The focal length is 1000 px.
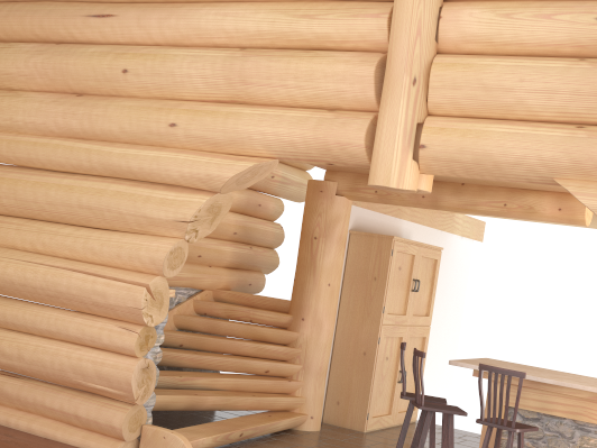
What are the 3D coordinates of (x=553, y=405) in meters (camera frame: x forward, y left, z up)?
(8.64, -2.19, -1.56)

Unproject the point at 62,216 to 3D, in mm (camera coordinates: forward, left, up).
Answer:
(9291, 2230, 75)

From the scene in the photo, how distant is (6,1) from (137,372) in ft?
13.5

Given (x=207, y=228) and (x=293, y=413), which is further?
(x=293, y=413)

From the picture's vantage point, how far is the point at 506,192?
1073 centimetres

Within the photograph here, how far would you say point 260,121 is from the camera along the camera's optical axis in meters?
8.29

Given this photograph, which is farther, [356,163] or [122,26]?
[122,26]

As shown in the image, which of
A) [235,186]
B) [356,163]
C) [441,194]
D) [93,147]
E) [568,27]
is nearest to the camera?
[568,27]

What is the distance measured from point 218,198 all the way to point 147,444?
2.30 metres

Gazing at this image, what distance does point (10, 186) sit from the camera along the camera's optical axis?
9508mm

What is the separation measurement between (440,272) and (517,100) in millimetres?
8418

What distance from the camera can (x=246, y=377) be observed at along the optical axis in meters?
11.0

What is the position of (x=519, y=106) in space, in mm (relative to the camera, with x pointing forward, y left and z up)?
(7386, -1598, 853)

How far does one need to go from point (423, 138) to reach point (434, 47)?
723 mm

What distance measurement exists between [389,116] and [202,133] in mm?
1744

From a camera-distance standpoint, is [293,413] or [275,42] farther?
[293,413]

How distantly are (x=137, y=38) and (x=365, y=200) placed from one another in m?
3.63

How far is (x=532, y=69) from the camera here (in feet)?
24.0

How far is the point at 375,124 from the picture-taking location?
312 inches

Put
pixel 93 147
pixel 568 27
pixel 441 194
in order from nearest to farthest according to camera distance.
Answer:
pixel 568 27
pixel 93 147
pixel 441 194

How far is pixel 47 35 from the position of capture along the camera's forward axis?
9591 mm

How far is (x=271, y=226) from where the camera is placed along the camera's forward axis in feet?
42.9

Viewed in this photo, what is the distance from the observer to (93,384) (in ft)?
28.8
